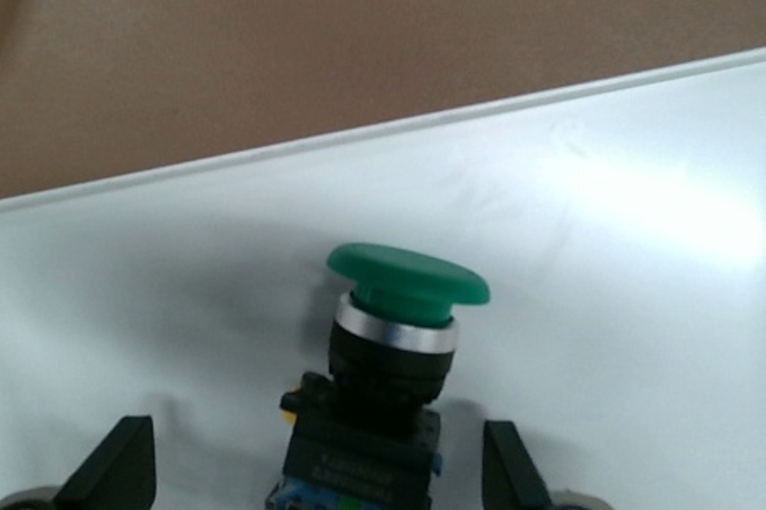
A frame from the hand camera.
To line up with the button at (383, 393), the gripper must shift right.
From the wrist cam's viewpoint, getting the tool on the button at (383, 393) means going up.
